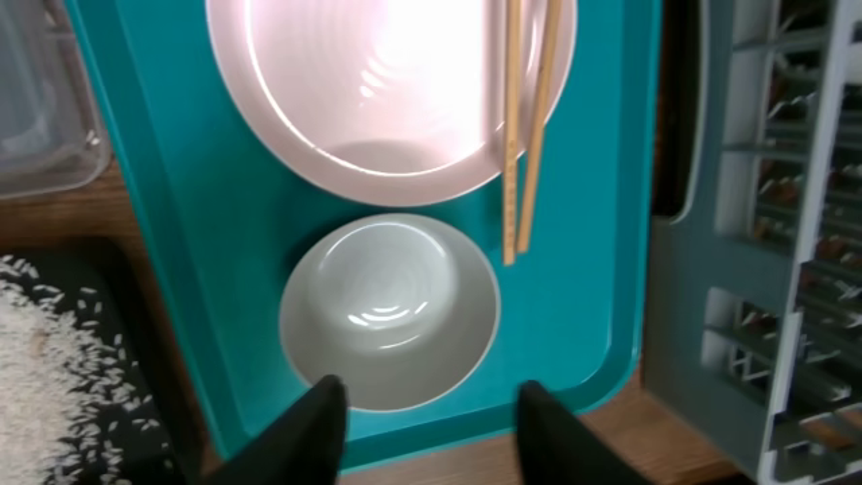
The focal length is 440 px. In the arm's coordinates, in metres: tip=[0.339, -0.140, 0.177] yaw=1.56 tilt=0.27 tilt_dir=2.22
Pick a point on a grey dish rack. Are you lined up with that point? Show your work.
Grey dish rack: pixel (752, 341)
Where the gripper would land: (369, 220)
Offset right in the image ~ 0.219 m
Offset up in the image ~ -0.068 m
Image right, in the arm's axes = (cos(yaw), sin(yaw)) = (cos(1.56), sin(1.56)) = (0.011, 1.000)
Image up, in the arm's axes = (-sin(yaw), cos(yaw)) = (-1.000, 0.011)
Move = offset right * image right + offset up * image up = 0.219 * (0.011, 1.000) + (-0.068) * (-1.000, 0.011) = (0.070, 0.218) m
Target = tip + move = (0.339, -0.140) + (0.070, 0.218) = (0.409, 0.078) m
Distance to move = sqrt(0.070**2 + 0.218**2) = 0.229 m
Lined up (within 0.02 m)? 0.229 >= 0.02, so no
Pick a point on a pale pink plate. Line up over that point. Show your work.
Pale pink plate: pixel (364, 78)
Where the gripper would land: (369, 220)
Offset right in the image ~ 0.000 m
Offset up in the image ~ 0.076 m
Image right, in the arm's axes = (cos(yaw), sin(yaw)) = (cos(1.56), sin(1.56)) = (0.011, 1.000)
Image up, in the arm's axes = (-sin(yaw), cos(yaw)) = (-1.000, 0.011)
Move = offset right * image right + offset up * image up = 0.000 * (0.011, 1.000) + 0.076 * (-1.000, 0.011) = (-0.076, 0.001) m
Target = tip + move = (0.339, -0.140) + (-0.076, 0.001) = (0.263, -0.139) m
Distance to move = sqrt((-0.076)**2 + 0.001**2) = 0.076 m
Lined up to begin with (within 0.02 m)? 0.076 >= 0.02, so no
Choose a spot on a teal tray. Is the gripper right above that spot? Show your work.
Teal tray: pixel (235, 216)
Where the gripper would land: (369, 220)
Offset right in the image ~ -0.075 m
Offset up in the image ~ 0.001 m
Image right, in the arm's axes = (cos(yaw), sin(yaw)) = (cos(1.56), sin(1.56)) = (0.011, 1.000)
Image up, in the arm's axes = (-sin(yaw), cos(yaw)) = (-1.000, 0.011)
Move = offset right * image right + offset up * image up = -0.075 * (0.011, 1.000) + 0.001 * (-1.000, 0.011) = (-0.002, -0.075) m
Target = tip + move = (0.339, -0.140) + (-0.002, -0.075) = (0.337, -0.215) m
Distance to move = sqrt((-0.002)**2 + (-0.075)**2) = 0.075 m
Lined up (within 0.02 m)? 0.075 >= 0.02, so no
